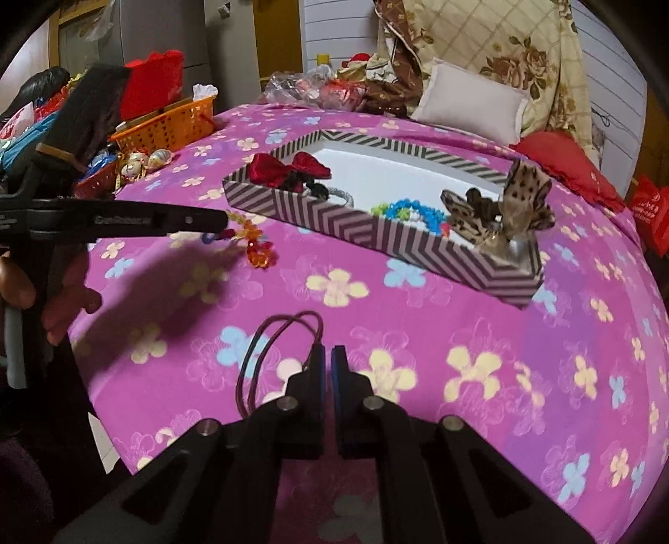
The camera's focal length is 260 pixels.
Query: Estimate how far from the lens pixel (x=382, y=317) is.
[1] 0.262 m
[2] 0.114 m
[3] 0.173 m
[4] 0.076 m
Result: [3] 0.173 m
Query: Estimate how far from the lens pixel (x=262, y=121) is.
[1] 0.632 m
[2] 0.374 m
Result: [1] 0.632 m
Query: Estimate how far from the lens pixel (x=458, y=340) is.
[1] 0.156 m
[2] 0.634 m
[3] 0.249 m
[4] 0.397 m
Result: [1] 0.156 m
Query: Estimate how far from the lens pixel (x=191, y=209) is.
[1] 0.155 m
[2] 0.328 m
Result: [1] 0.155 m
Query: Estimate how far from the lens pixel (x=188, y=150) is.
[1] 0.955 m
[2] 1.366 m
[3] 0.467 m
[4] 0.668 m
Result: [3] 0.467 m
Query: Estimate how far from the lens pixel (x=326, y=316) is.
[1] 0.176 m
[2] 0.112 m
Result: [1] 0.176 m
